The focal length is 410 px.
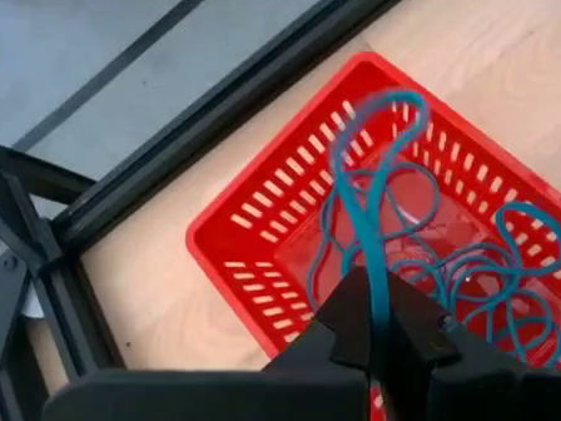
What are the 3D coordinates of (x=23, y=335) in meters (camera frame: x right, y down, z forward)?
(-0.156, 0.076, 0.264)

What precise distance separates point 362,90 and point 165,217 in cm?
14.2

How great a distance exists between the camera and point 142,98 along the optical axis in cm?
143.4

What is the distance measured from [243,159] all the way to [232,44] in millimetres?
1218

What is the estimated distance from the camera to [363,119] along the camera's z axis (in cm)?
18.8

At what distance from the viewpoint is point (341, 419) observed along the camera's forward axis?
0.035 m

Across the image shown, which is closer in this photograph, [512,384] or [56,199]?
[512,384]

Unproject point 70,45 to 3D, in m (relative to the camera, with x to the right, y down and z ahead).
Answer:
(-0.785, -0.622, 1.645)

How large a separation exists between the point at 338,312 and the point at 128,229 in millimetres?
213

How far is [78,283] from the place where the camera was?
254 millimetres

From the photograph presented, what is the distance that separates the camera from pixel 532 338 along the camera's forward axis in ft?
0.529

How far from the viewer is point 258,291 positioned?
0.591 ft

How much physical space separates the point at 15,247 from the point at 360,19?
0.768 feet

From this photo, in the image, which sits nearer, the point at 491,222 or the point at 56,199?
the point at 491,222

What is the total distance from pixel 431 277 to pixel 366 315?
121 mm

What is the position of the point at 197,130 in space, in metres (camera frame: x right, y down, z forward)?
(-0.047, -0.045, 0.240)

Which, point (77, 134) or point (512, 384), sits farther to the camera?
point (77, 134)

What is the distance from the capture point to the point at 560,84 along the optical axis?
7.31 inches

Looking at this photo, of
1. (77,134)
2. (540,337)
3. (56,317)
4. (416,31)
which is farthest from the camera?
(77,134)

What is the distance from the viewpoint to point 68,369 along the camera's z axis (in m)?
0.231

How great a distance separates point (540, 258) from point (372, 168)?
3.52 inches

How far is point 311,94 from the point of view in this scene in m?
0.237

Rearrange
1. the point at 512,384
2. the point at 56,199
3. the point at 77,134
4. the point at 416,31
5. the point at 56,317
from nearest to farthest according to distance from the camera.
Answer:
the point at 512,384 → the point at 416,31 → the point at 56,317 → the point at 56,199 → the point at 77,134
